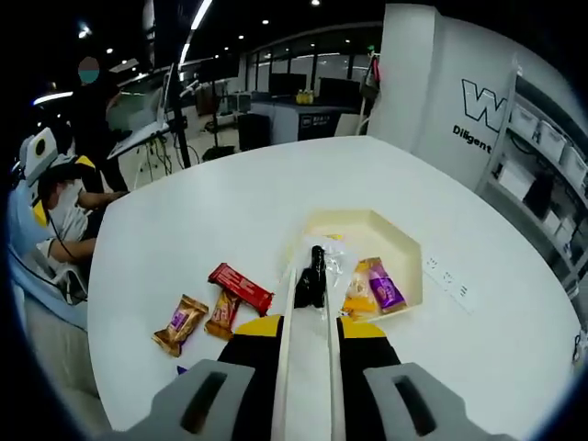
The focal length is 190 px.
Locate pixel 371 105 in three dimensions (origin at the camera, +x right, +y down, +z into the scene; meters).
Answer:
(0.880, -1.635, 2.065)

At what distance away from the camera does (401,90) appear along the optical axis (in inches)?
64.84

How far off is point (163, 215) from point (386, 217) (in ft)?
1.602

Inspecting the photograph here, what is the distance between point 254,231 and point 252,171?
0.790 feet

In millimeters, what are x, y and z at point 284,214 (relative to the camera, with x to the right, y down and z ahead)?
(-39, -29, 373)

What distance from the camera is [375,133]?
2236 millimetres

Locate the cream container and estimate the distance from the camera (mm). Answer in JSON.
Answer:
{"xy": [404, 248], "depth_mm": 302}

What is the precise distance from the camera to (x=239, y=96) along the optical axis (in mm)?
3781

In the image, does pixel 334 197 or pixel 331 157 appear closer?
pixel 334 197

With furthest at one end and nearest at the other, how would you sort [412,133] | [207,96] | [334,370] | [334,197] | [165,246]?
[207,96], [412,133], [334,197], [165,246], [334,370]

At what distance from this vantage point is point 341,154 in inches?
25.38

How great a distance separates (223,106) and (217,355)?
5.010 metres

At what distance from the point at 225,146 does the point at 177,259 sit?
278.7cm

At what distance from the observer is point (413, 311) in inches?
9.11

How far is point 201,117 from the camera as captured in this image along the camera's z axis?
3.297m

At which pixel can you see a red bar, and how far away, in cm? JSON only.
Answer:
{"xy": [241, 287], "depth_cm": 22.2}

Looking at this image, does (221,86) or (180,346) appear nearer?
(180,346)

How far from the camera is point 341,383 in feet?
0.179

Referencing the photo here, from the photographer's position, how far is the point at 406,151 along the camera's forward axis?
201.2 centimetres
